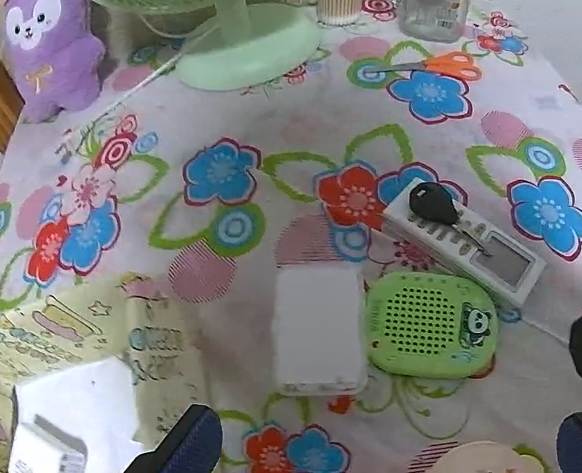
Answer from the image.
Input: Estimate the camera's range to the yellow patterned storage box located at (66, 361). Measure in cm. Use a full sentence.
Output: From the look of it, the yellow patterned storage box located at (66, 361) is 26.0 cm from the camera.
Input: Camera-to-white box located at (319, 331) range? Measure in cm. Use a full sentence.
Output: Seen from the camera, the white box located at (319, 331) lies at a depth of 24.7 cm.
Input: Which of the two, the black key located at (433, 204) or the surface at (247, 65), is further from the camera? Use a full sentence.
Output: Looking at the black key located at (433, 204) and the surface at (247, 65), the one further back is the surface at (247, 65).
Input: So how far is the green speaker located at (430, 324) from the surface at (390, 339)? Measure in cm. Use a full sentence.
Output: The green speaker located at (430, 324) and the surface at (390, 339) sit about 3.0 cm from each other.
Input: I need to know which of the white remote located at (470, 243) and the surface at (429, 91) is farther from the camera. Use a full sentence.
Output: Between the white remote located at (470, 243) and the surface at (429, 91), the more distant from the lens is the surface at (429, 91).
